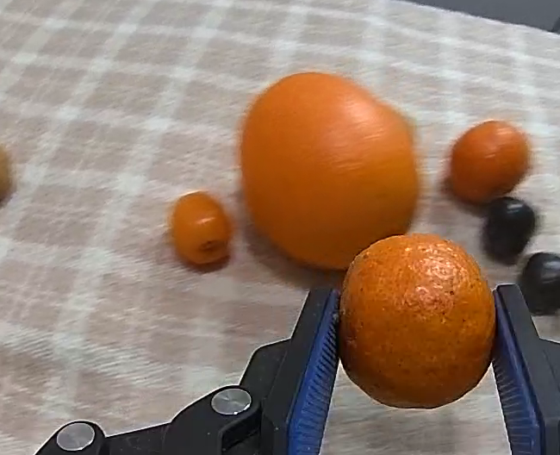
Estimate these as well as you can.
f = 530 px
> Estimate depth: the surface at (387, 230).
I'd estimate 6.8 in.
> Estimate the camera's range to the surface at (202, 417).
Somewhere near 3.2 in.
> Distance of the surface at (185, 320) from the lens?
7.2 in, roughly.
> If I'm looking through this camera, how far away is the surface at (59, 84)?
The surface at (59, 84) sits about 10.1 in away.
> does the camera sit more than 5 in from the surface at (455, 24)
True or false?
true
